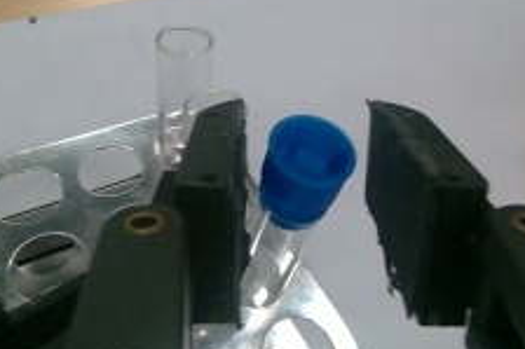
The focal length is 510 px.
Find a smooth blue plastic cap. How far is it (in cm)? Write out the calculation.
Pixel: (308, 165)
Edges: (270, 217), (329, 124)
Span in the image = √((329 − 270)² + (217 − 124)²) = 110 px
Real span ≈ 1.8 cm
Distance from the camera = focal length × real span ÷ span in the image = 510 × 1.8 ÷ 110 = 8.3 cm
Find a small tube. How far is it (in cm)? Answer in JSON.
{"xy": [183, 43], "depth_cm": 13.5}
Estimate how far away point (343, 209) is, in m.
0.24
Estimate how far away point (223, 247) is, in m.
0.08
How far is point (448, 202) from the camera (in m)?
0.08
